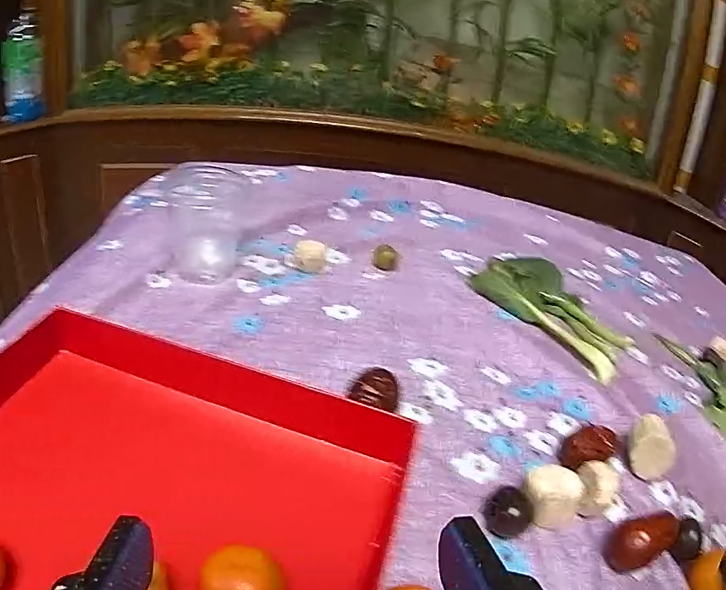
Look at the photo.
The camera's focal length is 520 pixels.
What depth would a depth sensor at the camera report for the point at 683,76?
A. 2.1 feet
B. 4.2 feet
B
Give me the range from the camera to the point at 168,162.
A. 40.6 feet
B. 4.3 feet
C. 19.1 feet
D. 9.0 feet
B
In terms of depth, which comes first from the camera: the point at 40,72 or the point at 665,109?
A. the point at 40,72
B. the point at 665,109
A
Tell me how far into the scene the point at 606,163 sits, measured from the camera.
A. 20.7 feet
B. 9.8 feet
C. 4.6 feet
C
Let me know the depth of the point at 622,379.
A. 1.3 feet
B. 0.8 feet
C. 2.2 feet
A
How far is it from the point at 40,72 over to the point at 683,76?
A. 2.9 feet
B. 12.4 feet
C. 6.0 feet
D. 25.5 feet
C
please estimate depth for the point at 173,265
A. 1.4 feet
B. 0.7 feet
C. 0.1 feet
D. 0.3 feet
A
